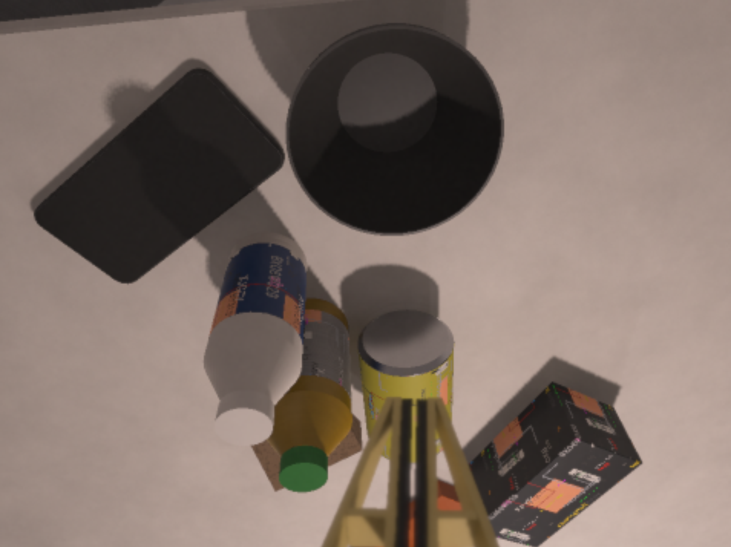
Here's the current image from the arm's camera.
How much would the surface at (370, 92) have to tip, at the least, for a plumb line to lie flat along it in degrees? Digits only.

90

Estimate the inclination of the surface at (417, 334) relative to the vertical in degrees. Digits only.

0

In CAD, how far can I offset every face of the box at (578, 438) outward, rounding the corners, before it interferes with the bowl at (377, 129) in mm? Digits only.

248

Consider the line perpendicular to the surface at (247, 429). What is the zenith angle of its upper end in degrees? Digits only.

0

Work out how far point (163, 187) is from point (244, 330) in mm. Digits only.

122

